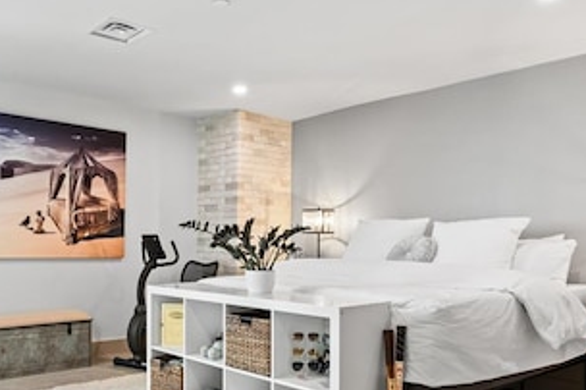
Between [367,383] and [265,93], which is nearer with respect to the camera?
[367,383]

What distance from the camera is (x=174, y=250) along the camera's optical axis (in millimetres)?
5619

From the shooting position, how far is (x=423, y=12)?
3.77m

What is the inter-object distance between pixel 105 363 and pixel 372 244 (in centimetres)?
262

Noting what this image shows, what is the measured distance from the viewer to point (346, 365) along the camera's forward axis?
2.65 metres

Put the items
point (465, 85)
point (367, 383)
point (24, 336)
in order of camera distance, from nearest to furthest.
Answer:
point (367, 383), point (24, 336), point (465, 85)

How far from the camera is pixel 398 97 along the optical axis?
5.71 m

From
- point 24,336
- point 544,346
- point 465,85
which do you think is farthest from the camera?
point 465,85

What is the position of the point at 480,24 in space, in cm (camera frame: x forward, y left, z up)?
(402, -112, 105)

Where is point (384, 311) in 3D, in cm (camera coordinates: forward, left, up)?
(288, -42, -58)

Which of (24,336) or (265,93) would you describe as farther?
(265,93)

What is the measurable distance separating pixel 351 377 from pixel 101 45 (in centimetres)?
284

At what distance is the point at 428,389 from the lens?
285cm

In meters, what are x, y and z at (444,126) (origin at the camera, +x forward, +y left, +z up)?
(5.38, -1.25, 0.56)

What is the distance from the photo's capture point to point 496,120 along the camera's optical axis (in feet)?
16.8

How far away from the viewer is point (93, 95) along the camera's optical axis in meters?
5.31

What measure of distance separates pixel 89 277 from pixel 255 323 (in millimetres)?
2907

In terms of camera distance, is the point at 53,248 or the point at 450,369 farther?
the point at 53,248

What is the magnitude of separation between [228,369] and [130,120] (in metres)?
3.40

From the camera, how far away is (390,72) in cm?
497

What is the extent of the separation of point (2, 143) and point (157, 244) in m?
1.62

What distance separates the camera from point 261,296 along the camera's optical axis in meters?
3.13

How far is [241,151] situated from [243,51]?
182 cm
